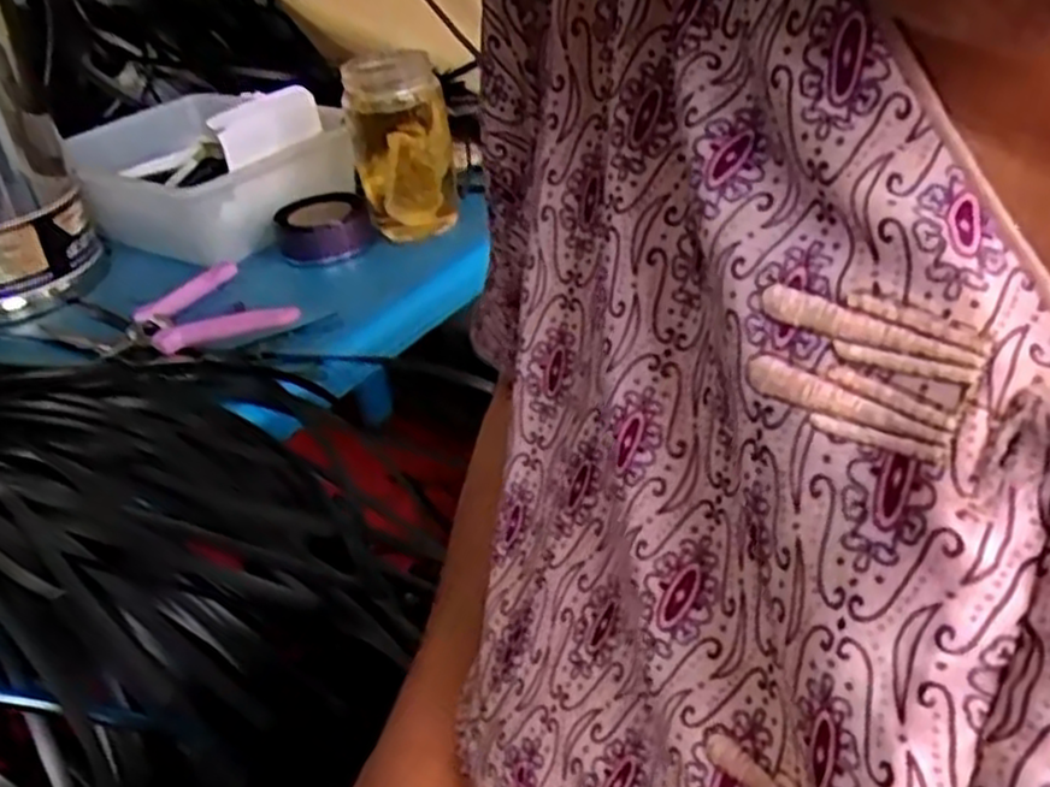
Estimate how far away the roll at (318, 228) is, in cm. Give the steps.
Endpoints: (275, 229), (375, 230)
Physical size ≈ 8.5 cm
Apparent size = sqrt((375 - 275)^2 + (230 - 229)^2) = 100 px
Focal length ≈ 920 px
Distance = focal length * physical size / apparent size = 920 * 8.5 / 100 = 78.2 cm
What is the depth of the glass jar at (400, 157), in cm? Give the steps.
Endpoints: (379, 51), (421, 240)
Physical size ≈ 15.9 cm
Apparent size = sqrt((421 - 379)^2 + (240 - 51)^2) = 194 px
Distance = focal length * physical size / apparent size = 920 * 15.9 / 194 = 75.4 cm
